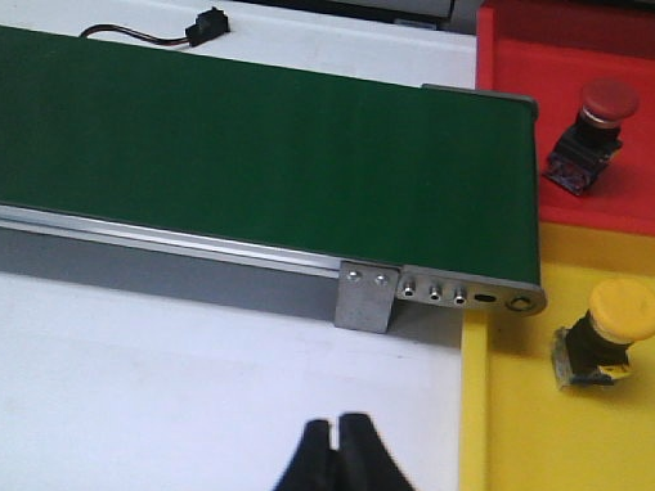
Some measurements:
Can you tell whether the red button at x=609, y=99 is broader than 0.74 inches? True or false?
true

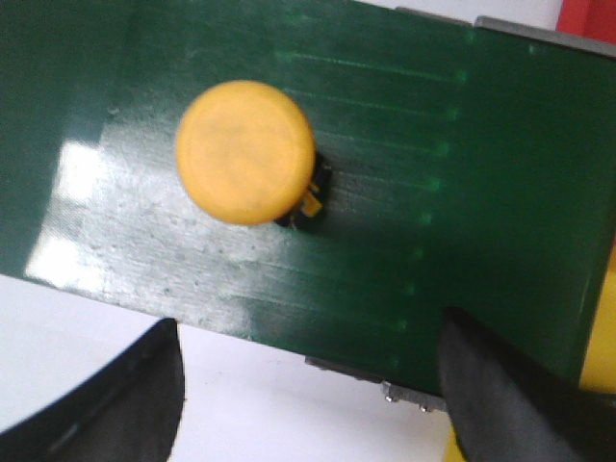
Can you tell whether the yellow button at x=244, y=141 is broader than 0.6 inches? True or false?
true

